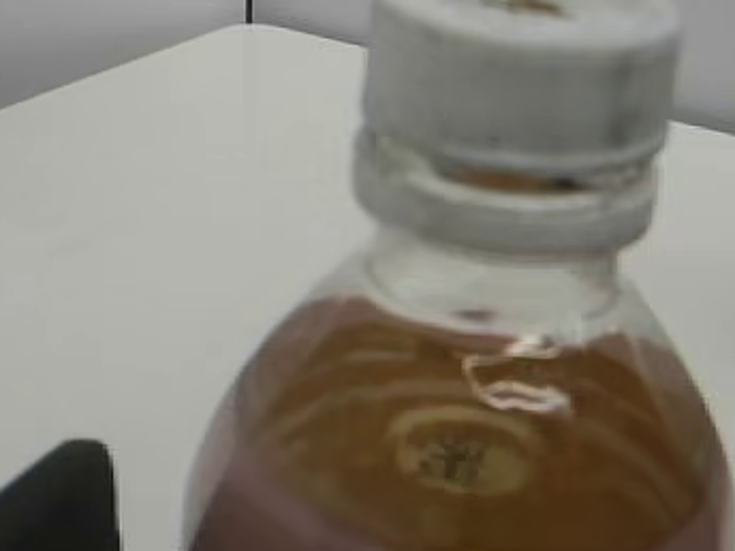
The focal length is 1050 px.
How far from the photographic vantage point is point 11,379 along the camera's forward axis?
35.0 centimetres

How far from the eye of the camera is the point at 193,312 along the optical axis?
392 millimetres

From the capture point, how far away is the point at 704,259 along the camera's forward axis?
43.3cm

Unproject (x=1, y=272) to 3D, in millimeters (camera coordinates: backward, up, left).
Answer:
(-398, 2, 133)

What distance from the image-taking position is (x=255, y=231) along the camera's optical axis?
0.45 metres

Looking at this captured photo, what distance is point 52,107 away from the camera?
52.1 centimetres

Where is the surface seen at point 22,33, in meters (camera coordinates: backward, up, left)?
(-0.597, 0.136, 0.191)

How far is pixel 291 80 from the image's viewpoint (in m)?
0.60

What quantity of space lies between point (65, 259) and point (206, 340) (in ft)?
0.23

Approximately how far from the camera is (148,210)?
1.475ft

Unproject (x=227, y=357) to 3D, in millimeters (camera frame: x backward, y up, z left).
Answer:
(-373, -28, 48)

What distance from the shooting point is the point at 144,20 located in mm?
668

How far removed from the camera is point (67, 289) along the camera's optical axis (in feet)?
1.29
